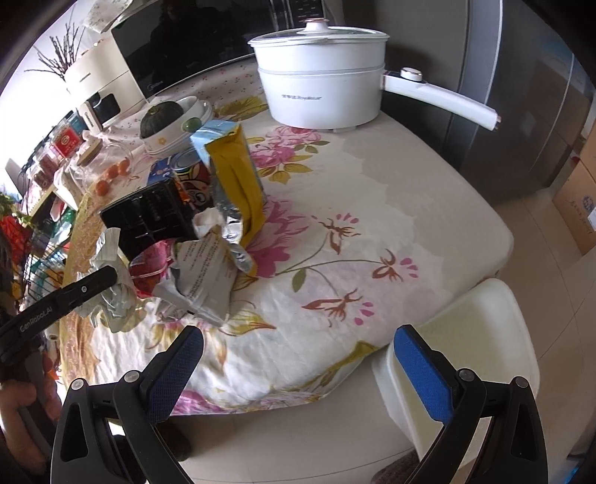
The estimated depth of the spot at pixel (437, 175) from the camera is 10.8in.
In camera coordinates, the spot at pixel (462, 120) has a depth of 11.6in.
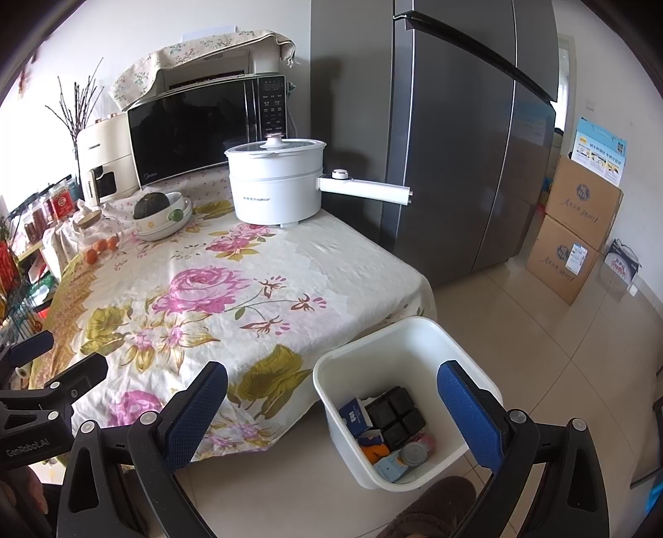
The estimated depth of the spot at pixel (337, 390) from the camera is 16.5in.
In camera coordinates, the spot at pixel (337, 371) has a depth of 15.0in.
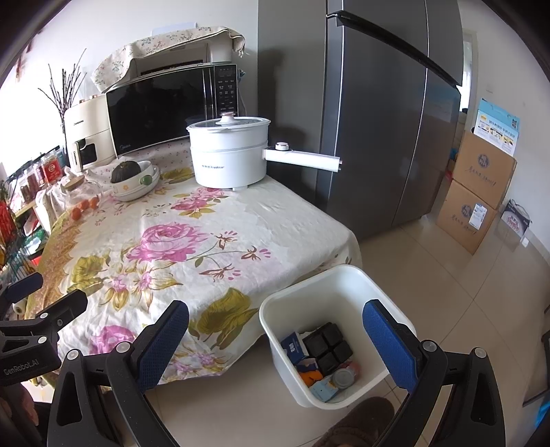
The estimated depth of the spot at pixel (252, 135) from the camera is 18.7in.
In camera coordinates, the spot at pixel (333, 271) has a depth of 15.9in.
